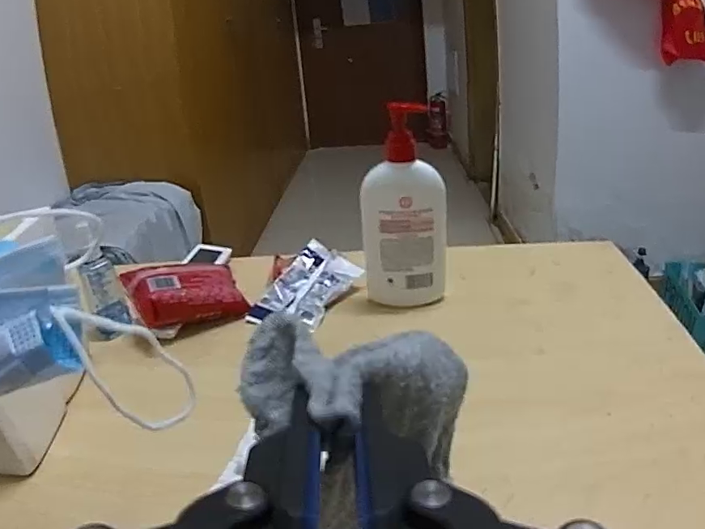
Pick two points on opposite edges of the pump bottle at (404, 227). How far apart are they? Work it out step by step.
True size ~ 20.0 cm
Opposite edges: (397, 102), (409, 309)
Size in the image = sqrt((409 - 397)**2 + (309 - 102)**2) = 207 px
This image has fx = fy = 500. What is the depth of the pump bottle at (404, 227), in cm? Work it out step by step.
Depth = focal length * true size / size in the image = 500 * 20.0 / 207 = 48.3 cm
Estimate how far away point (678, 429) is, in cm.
29.9
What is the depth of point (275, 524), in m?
0.077
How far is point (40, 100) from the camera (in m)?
1.588
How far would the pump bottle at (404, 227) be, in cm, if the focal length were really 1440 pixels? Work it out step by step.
Depth = focal length * true size / size in the image = 1440 * 20.0 / 207 = 139.1 cm
